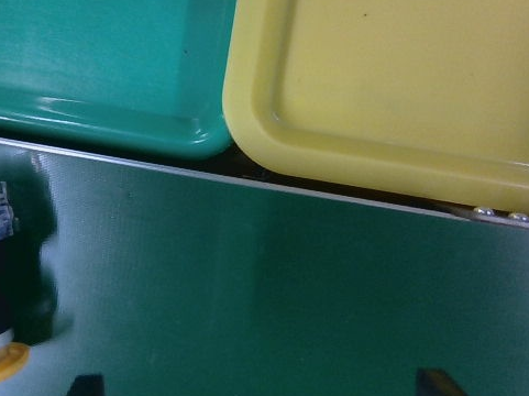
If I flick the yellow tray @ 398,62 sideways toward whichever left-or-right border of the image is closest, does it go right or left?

right

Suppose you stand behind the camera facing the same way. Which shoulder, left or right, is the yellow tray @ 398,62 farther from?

left

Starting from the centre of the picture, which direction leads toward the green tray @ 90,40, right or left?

left

